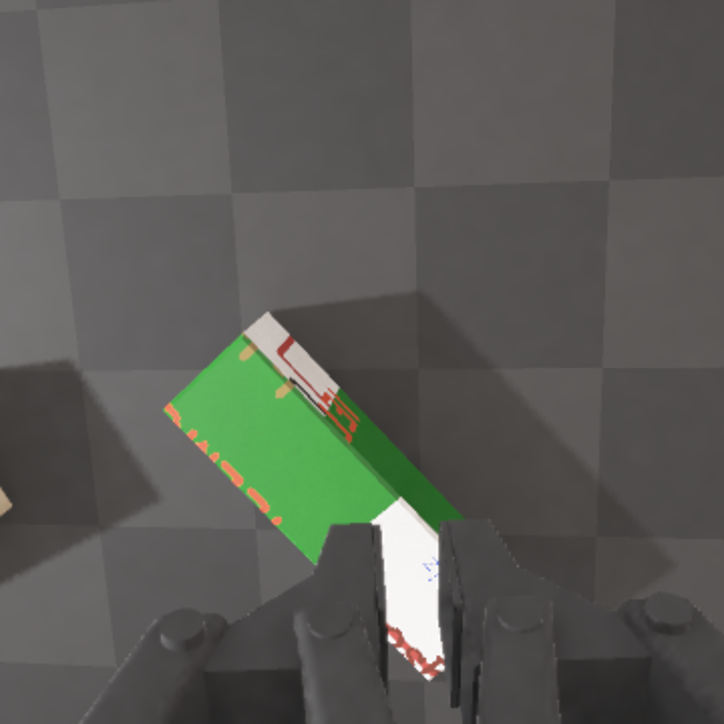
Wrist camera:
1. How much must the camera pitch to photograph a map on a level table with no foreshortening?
~16 degrees.
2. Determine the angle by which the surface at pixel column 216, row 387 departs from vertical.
~90 degrees.
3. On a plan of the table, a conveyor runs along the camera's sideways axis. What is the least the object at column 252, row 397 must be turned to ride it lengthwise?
~47 degrees.
